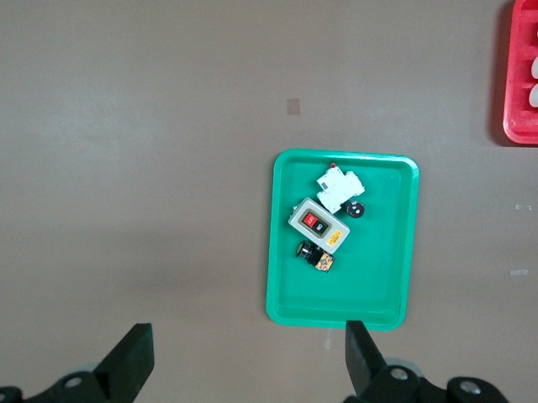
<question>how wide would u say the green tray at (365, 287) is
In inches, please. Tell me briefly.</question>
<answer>10.3 inches</answer>
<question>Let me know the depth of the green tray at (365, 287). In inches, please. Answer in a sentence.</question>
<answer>Its depth is about 24.9 inches.</answer>
